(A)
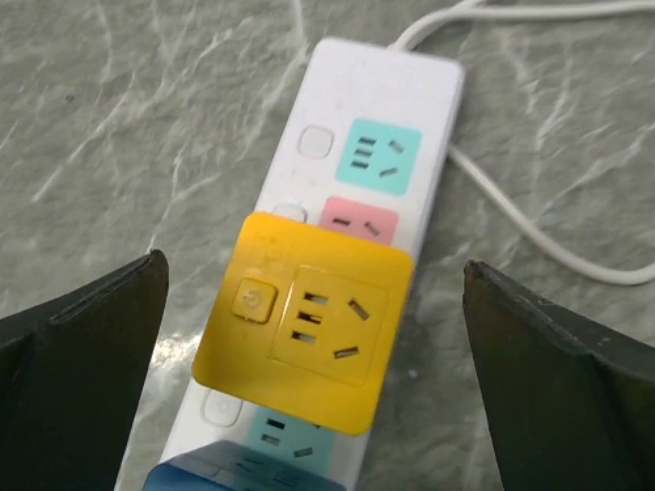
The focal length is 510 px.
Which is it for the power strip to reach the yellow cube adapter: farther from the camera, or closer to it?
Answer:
closer
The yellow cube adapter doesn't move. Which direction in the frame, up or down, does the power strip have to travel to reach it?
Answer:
down
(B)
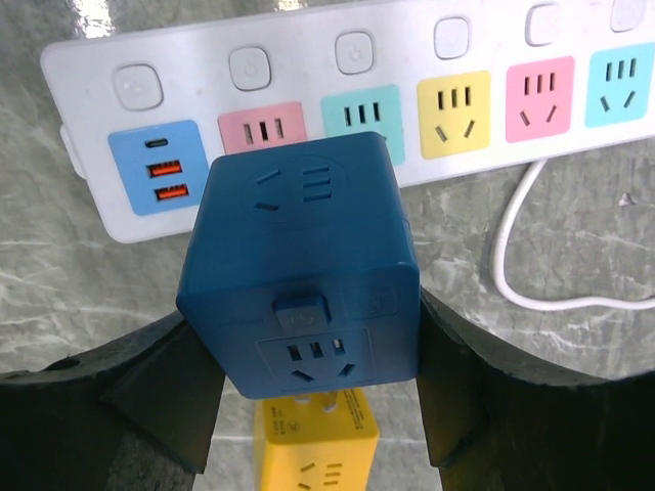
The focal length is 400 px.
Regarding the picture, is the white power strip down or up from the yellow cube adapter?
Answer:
up
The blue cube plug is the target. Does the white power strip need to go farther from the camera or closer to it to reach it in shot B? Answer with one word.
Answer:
closer
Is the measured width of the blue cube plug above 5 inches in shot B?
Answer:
No.
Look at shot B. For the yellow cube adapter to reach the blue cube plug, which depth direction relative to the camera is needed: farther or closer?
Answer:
closer
